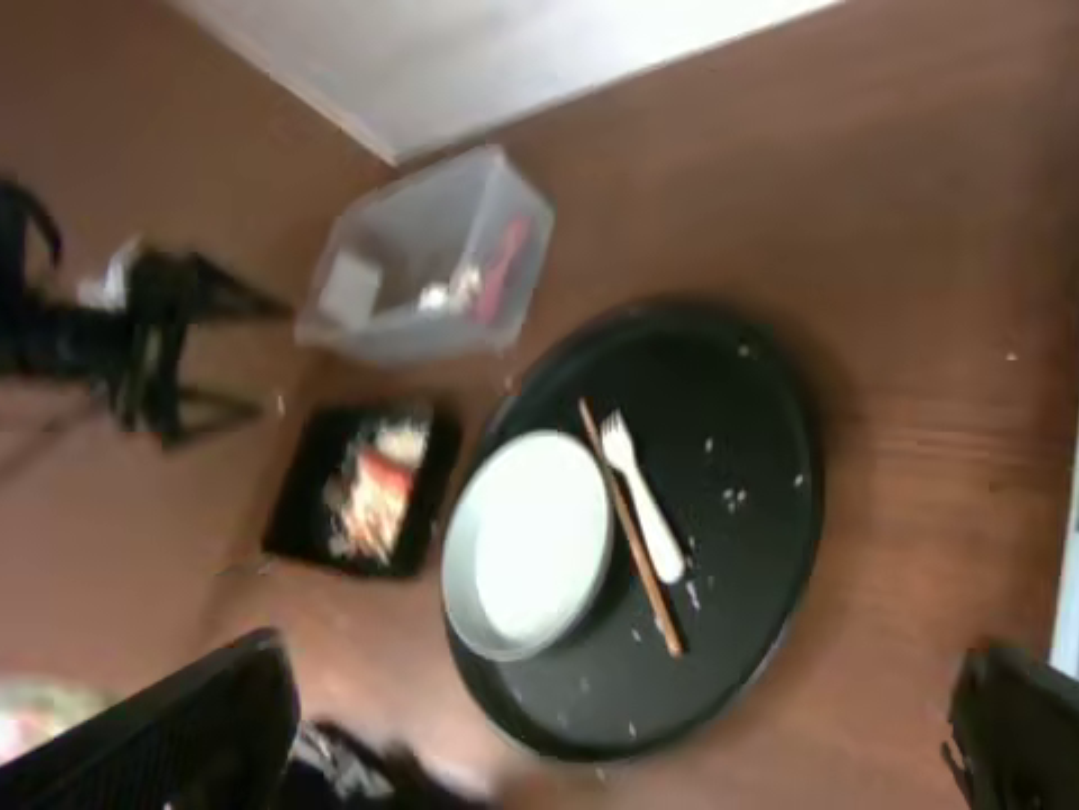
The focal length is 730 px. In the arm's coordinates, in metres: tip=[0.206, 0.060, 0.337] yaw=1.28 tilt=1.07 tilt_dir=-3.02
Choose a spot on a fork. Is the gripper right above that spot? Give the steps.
Fork: pixel (666, 559)
Spot straight below the gripper: (1070, 769)
Error right in the image: about -0.226 m
Error up in the image: about 0.142 m
Image right, in the arm's axes = (cos(yaw), sin(yaw)) = (cos(1.28), sin(1.28)) = (0.287, 0.958)
Image up, in the arm's axes = (-sin(yaw), cos(yaw)) = (-0.958, 0.287)
Move = error right * image right + error up * image up = -0.226 * (0.287, 0.958) + 0.142 * (-0.958, 0.287) = (-0.201, -0.176) m
New position = tip + move = (0.206, 0.060) + (-0.201, -0.176) = (0.005, -0.116) m
Length of the move = sqrt((-0.201)^2 + (-0.176)^2) = 0.267 m
Lined up (within 0.02 m)? 0.267 >= 0.02, so no
